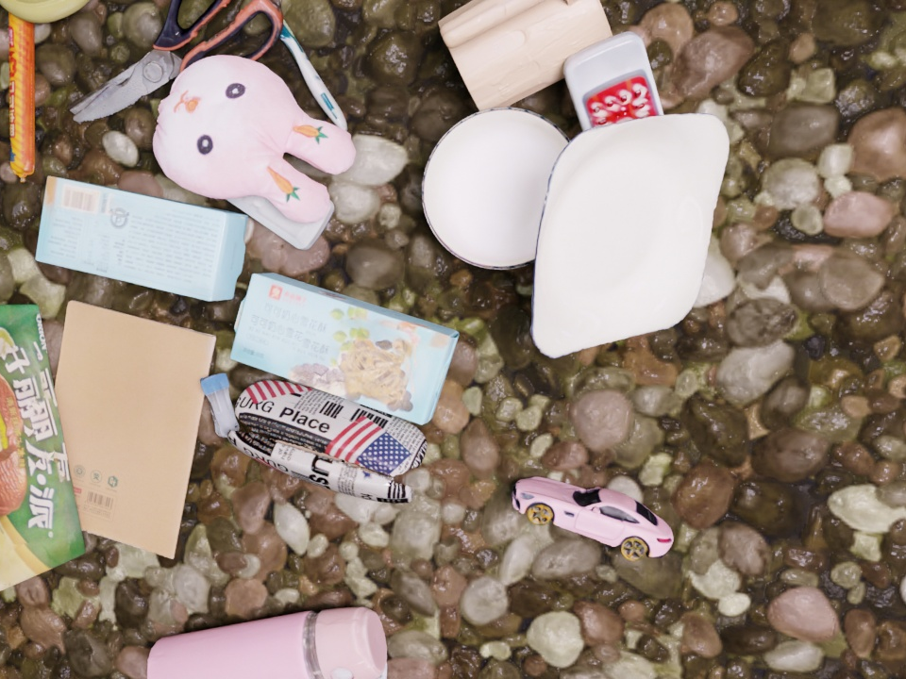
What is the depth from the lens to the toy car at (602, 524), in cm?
66.2
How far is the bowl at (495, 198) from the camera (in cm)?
65.3
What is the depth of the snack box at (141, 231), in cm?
73.9
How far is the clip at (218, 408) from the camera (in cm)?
75.0
